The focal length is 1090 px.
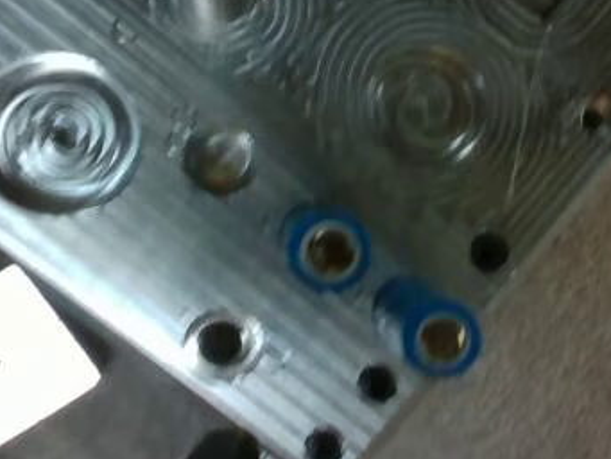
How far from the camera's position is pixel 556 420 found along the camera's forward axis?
34.6 centimetres

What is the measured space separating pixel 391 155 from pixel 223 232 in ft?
0.15

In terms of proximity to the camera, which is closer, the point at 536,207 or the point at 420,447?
the point at 536,207

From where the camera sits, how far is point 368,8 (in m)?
0.27

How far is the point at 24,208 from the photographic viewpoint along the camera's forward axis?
0.891ft

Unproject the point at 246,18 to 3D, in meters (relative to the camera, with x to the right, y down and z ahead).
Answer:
(-0.015, -0.052, 0.270)

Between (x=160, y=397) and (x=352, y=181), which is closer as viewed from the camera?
(x=352, y=181)

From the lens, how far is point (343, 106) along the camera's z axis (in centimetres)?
27.4

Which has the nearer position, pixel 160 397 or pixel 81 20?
pixel 81 20

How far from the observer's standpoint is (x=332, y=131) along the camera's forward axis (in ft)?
0.90

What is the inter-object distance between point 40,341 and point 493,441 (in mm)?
142

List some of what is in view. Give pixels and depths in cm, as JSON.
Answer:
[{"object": "machined aluminium fixture", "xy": [337, 15], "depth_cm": 27.2}]

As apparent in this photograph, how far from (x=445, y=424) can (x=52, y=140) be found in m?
0.15

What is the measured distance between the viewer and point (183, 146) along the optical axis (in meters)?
0.27

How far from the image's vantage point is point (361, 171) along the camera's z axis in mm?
276

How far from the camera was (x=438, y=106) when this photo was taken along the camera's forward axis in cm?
27.6

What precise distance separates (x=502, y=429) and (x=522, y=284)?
0.153ft

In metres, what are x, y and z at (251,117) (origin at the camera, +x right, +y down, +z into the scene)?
(-0.013, -0.028, 0.272)
